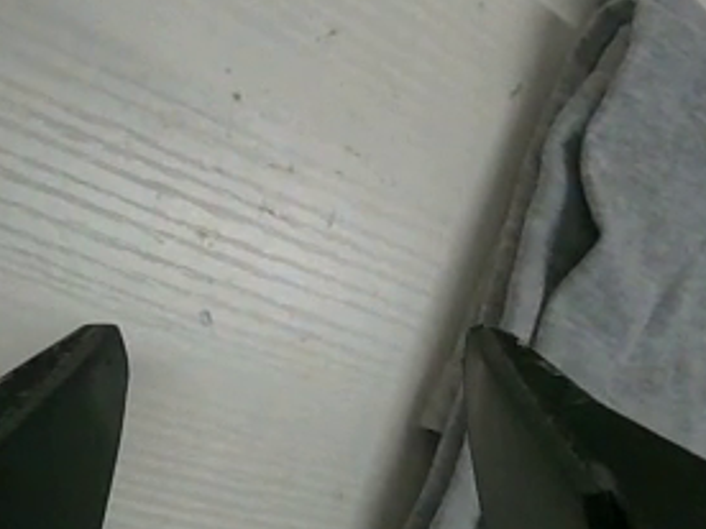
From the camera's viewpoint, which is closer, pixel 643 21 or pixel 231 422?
pixel 231 422

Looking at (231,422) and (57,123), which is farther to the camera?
(231,422)

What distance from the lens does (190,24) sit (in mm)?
198

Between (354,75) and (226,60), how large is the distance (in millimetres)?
32

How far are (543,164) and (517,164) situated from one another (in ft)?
0.04

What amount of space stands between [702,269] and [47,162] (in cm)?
16.9

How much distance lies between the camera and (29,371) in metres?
0.12

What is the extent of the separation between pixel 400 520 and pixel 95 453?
0.11 meters

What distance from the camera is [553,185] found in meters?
0.24

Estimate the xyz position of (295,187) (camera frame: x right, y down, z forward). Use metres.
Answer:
(-0.012, -0.016, 0.212)

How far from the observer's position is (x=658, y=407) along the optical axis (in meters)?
0.26

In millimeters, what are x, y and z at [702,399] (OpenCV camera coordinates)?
(91, 35, 264)

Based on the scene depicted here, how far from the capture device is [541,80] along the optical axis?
0.829ft

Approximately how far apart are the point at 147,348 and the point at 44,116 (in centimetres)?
4.8

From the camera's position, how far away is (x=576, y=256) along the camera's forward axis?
24.0 cm

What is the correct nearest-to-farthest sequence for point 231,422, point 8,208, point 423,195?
point 8,208
point 231,422
point 423,195

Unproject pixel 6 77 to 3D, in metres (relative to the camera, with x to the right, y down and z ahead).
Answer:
(-0.063, -0.034, 0.177)

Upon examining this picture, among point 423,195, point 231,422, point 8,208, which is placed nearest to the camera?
point 8,208

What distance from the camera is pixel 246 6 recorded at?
0.20 m

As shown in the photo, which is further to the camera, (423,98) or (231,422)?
(423,98)

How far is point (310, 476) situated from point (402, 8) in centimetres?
10.7

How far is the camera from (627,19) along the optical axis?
24.8 cm

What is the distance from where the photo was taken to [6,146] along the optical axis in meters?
0.18
